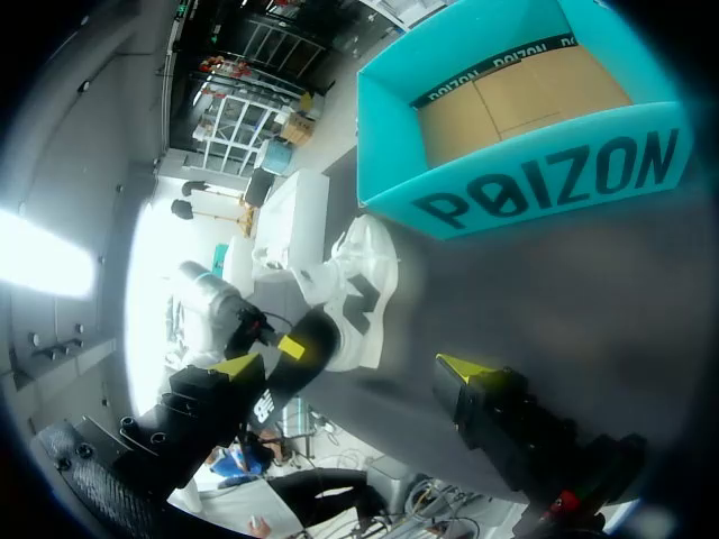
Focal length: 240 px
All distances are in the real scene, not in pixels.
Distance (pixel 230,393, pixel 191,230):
504.1 centimetres
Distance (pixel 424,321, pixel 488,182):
23.4 centimetres
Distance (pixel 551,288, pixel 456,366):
21.5 centimetres
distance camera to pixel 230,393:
7.7 centimetres
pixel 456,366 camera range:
8.9 centimetres
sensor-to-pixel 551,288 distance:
20.0 centimetres
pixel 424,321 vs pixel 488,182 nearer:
Pixel 488,182
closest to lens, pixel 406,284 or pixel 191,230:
Pixel 406,284
